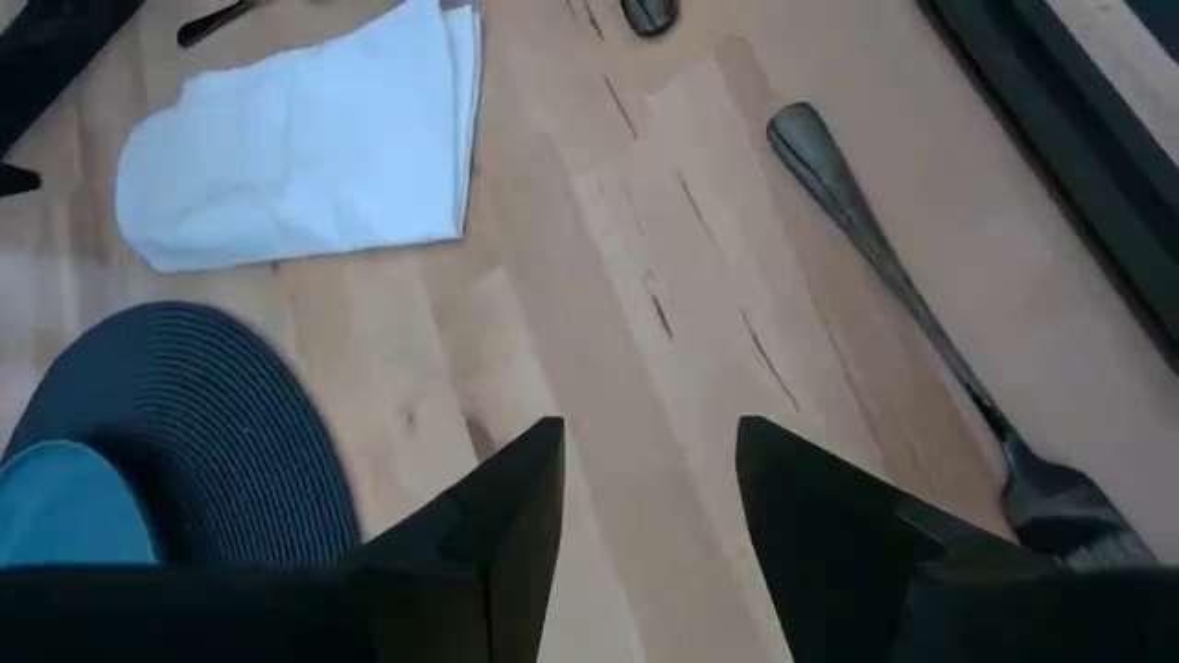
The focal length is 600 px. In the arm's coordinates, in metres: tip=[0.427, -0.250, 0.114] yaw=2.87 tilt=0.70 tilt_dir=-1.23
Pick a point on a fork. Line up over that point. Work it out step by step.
Fork: at (927, 328)
Spot straight below the gripper: (762, 444)
Offset right in the image ≈ 0.054 m
Offset up in the image ≈ 0.036 m
Image right, in the arm's axes = (cos(yaw), sin(yaw)) = (cos(2.87), sin(2.87)) = (-0.963, 0.268)
Image up, in the arm's axes = (-sin(yaw), cos(yaw)) = (-0.268, -0.963)
Move = offset right * image right + offset up * image up = 0.054 * (-0.963, 0.268) + 0.036 * (-0.268, -0.963) = (-0.062, -0.020) m
Target = tip + move = (0.427, -0.250) + (-0.062, -0.020) = (0.365, -0.270) m
Length of the move = sqrt((-0.062)^2 + (-0.020)^2) = 0.065 m
Lined up before moving (within 0.02 m)? 0.065 >= 0.02, so no
